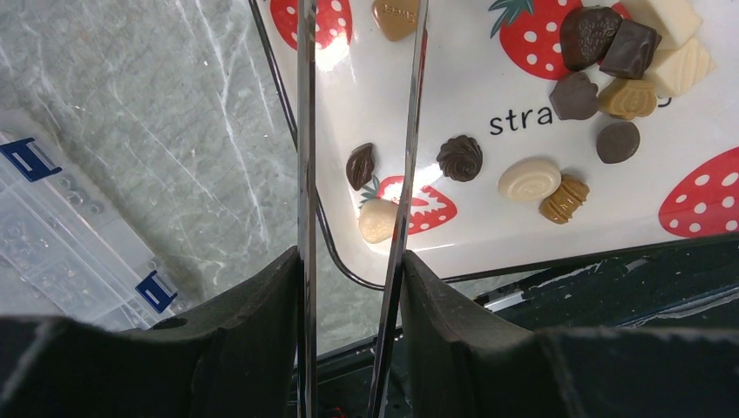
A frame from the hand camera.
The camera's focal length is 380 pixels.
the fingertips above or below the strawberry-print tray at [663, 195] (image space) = below
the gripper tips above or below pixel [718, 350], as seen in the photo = above
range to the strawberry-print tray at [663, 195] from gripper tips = 22.8 centimetres
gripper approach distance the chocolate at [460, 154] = 9.6 centimetres
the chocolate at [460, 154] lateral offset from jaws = right: 6.3 centimetres
